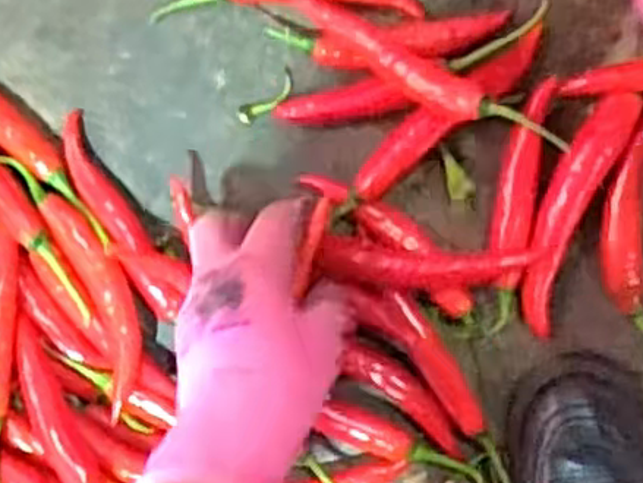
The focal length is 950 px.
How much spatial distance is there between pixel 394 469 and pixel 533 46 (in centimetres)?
24.0

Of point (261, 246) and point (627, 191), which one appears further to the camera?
point (627, 191)

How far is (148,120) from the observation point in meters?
0.527

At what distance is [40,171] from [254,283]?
0.520 ft

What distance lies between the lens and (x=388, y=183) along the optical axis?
1.623ft

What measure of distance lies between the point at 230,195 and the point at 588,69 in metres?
0.201

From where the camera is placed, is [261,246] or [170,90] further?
[170,90]

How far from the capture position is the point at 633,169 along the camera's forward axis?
0.480 m

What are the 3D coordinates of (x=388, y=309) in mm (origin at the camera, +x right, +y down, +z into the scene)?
(35, 36, 499)

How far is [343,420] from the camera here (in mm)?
524

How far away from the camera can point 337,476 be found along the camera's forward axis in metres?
0.527

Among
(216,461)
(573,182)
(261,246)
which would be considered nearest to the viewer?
(216,461)

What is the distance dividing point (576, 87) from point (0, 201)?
0.990ft

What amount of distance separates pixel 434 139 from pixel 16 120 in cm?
22.5

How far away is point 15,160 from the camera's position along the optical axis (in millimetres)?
510

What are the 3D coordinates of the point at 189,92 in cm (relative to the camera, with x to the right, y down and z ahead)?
(-7.2, -8.1, 52.2)

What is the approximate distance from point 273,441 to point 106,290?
15.9cm

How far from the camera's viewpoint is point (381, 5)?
0.488m

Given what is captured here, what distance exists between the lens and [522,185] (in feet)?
1.597

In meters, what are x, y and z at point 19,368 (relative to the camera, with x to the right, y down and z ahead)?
(-0.160, 0.067, 0.510)

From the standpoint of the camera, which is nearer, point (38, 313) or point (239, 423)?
point (239, 423)

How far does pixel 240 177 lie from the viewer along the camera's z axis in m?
0.526

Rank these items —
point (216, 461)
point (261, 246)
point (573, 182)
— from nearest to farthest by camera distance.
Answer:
1. point (216, 461)
2. point (261, 246)
3. point (573, 182)
